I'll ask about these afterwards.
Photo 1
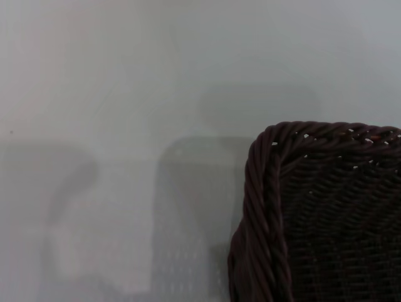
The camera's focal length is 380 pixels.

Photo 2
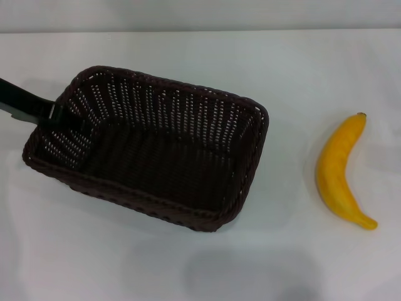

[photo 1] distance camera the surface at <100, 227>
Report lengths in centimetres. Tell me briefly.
Approximately 23.7 cm.

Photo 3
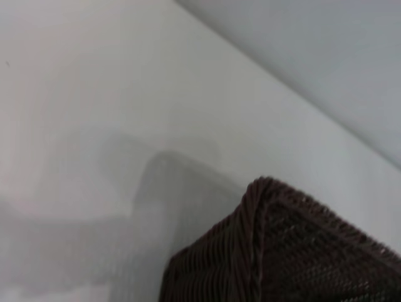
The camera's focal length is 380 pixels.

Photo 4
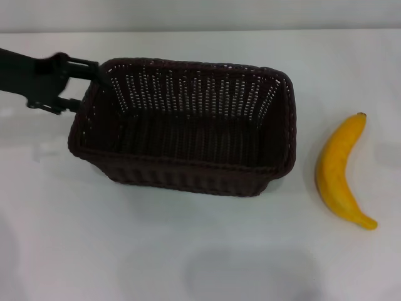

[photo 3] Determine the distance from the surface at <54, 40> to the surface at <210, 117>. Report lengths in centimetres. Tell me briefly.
Around 14.3 cm.

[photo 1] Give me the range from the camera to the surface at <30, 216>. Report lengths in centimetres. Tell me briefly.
23.3 cm, roughly.

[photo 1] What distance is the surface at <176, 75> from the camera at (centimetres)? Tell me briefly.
Close to 29.5 cm.

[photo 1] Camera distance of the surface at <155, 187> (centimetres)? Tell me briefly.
Its depth is about 25.4 cm.

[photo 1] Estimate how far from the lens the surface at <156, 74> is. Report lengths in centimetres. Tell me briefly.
Around 29.1 cm.

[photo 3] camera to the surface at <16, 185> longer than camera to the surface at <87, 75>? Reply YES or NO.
NO

